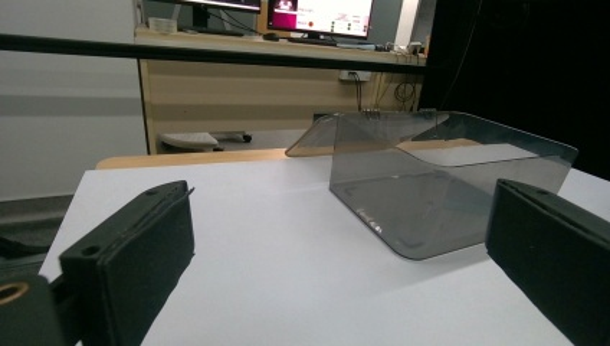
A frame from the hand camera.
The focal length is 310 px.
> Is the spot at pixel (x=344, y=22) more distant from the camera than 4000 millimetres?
No
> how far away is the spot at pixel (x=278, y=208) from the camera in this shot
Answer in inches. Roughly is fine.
14 inches
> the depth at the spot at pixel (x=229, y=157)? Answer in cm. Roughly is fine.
52 centimetres
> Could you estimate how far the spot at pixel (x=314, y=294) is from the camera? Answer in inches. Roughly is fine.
9 inches
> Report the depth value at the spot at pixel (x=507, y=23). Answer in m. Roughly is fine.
1.36 metres
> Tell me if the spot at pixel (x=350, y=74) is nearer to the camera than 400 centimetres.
Yes
